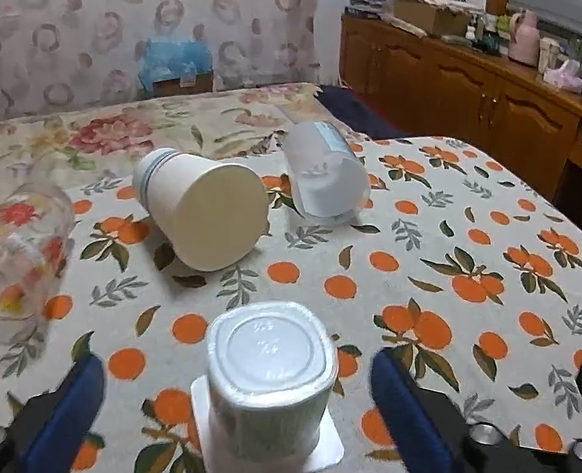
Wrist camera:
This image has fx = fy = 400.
The estimated depth of pixel <373, 163> from the camera is 0.390 m.
Pixel <231, 242> is at a depth of 0.250 m.
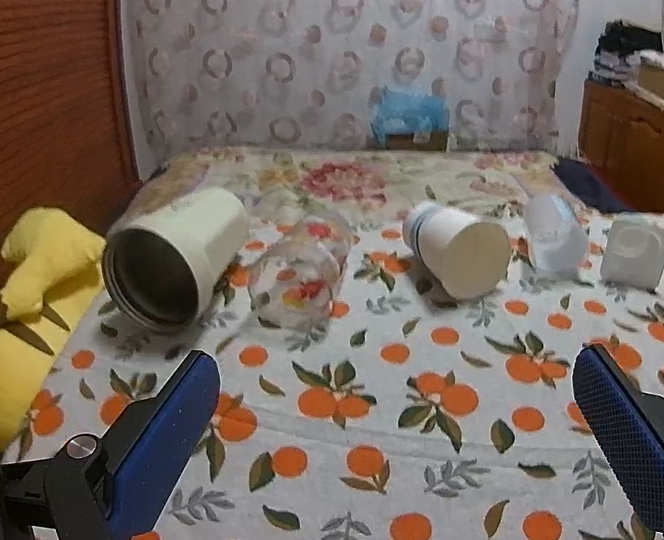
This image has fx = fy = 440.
The estimated depth of pixel <258, 368> from the camera is 0.305 m.
Pixel <32, 136> is at a depth of 0.801 m.
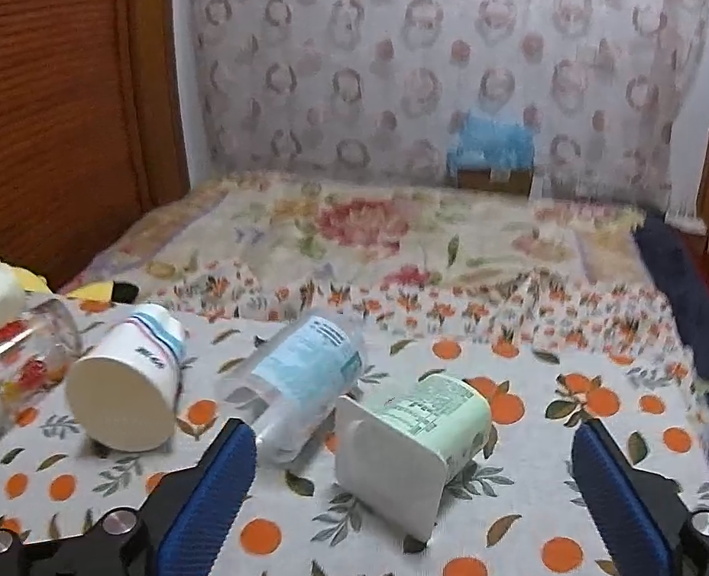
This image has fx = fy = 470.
The estimated depth of pixel <182, 292> from the camera is 0.879 m.
Pixel <305, 158> is at a depth of 2.196 m.
